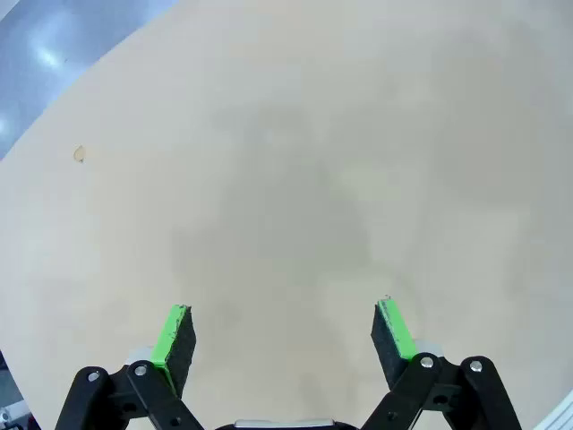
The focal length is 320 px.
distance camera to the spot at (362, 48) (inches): 10.7
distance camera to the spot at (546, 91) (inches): 9.8
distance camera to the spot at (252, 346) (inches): 9.8
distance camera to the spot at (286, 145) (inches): 10.5
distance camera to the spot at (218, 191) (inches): 10.5
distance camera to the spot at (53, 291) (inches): 10.8
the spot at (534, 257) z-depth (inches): 9.1
